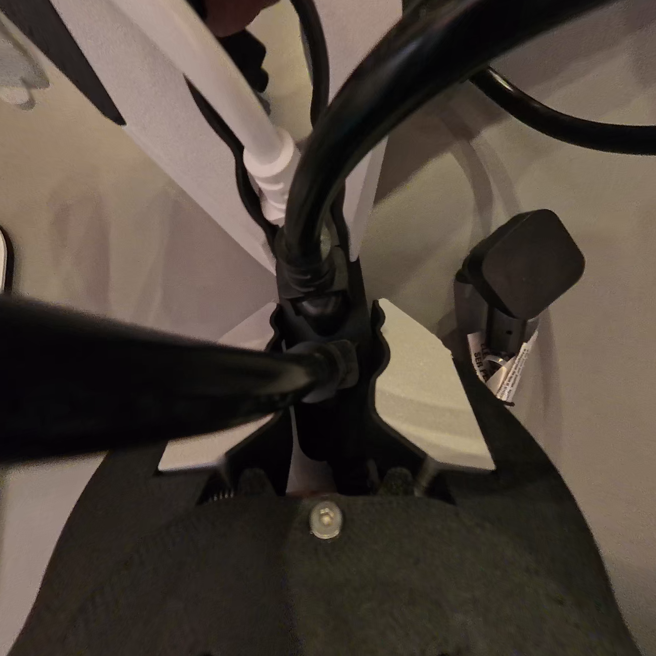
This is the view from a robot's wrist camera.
1. What is the depth value of the black power strip at (319, 426)? A rough figure will do.
4 inches
2. What's the distance to the loose black plug at (525, 262) from the camera position? A rough figure will do.
4 inches
3. Distance of point (87, 261) from the lens? A rough figure will do.
6 inches
4. Is point (578, 87) or point (604, 465) the nearer one?
Point (604, 465)
5. I want to know how far point (603, 98) is from the camera. A rough figure will do.
6 inches
